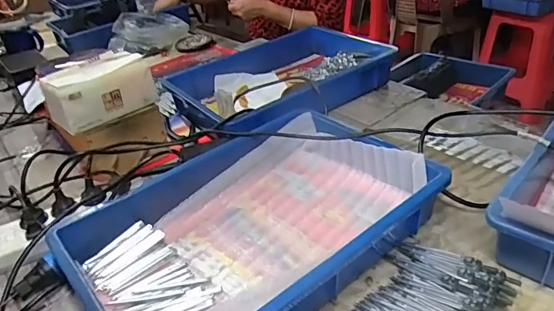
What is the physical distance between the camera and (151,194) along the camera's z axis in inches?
23.39

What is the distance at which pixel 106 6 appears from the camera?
126.2 cm

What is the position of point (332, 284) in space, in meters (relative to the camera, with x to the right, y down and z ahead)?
(0.061, 0.144, 0.486)

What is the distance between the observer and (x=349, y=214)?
23.69 inches

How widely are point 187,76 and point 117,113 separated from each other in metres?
0.25

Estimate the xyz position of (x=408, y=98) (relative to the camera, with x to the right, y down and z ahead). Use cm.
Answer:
(26.0, -11.4, 86.5)

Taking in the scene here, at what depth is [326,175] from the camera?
0.67 meters

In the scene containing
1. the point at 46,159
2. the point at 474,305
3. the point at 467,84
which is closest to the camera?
the point at 474,305

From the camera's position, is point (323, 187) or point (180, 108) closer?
point (323, 187)

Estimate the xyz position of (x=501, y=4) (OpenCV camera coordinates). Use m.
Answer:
(0.847, -0.572, 1.648)

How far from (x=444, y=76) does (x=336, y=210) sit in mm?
732

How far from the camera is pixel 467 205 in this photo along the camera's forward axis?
587 millimetres

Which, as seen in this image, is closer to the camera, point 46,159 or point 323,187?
point 323,187

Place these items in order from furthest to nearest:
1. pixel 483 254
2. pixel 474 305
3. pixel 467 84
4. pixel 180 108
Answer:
pixel 467 84, pixel 180 108, pixel 483 254, pixel 474 305

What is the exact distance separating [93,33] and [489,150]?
105.1cm

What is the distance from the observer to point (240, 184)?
659 millimetres

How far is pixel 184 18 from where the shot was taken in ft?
4.45

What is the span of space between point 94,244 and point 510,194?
0.50 m

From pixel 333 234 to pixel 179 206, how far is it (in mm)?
220

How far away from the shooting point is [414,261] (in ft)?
1.71

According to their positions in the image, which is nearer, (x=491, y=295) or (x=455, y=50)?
(x=491, y=295)

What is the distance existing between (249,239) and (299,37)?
59.7cm

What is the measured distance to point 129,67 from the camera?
0.67m
